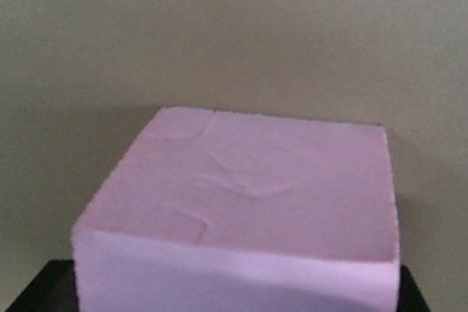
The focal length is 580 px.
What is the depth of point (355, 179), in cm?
13.1
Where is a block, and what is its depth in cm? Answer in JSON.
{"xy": [238, 245], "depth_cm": 10.3}
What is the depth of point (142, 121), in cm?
16.6
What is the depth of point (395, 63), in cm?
15.0
